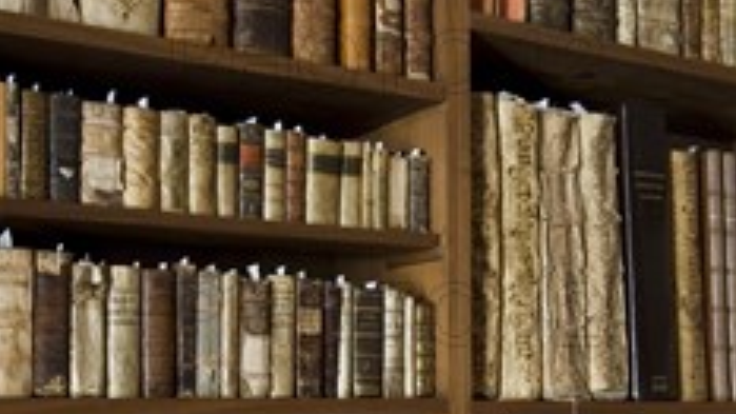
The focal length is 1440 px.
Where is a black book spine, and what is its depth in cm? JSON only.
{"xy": [649, 251], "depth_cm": 199.6}
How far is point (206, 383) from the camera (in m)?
1.677
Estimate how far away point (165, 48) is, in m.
1.645
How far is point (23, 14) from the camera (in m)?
1.566
